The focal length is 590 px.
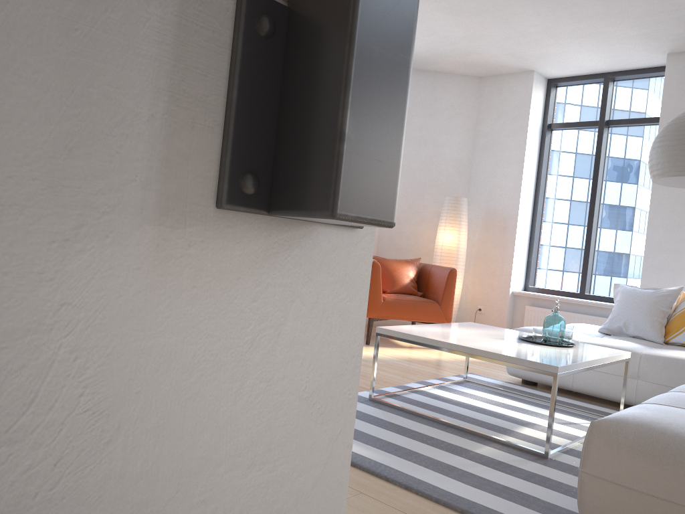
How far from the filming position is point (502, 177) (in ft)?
21.7

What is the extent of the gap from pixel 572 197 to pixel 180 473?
679 cm

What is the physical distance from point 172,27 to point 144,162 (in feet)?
0.22

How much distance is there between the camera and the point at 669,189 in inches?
215

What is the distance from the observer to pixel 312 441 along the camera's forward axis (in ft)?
1.28

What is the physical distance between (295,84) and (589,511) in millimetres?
2064

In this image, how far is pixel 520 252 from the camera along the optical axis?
656cm

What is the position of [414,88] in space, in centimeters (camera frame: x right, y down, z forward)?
(83, -194, 682)

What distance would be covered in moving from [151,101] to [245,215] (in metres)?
0.08

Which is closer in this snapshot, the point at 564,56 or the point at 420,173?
the point at 564,56

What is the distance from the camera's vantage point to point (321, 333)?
387mm

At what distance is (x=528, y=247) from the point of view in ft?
22.0

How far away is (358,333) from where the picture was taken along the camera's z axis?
0.41m

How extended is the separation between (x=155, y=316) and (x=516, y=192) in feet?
21.5

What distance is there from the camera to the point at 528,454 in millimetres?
2798

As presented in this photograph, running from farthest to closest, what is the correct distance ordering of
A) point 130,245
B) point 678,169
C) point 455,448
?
point 678,169 > point 455,448 > point 130,245

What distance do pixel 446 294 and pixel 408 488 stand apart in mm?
3544

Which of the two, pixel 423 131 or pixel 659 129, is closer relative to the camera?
pixel 659 129

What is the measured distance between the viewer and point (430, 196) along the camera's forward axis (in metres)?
6.86

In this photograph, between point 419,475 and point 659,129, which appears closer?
point 419,475

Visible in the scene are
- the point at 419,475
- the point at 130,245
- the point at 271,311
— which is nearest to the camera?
the point at 130,245

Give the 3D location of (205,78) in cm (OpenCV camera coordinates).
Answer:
(-7, -9, 31)

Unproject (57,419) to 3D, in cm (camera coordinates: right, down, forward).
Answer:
(-13, 7, 27)
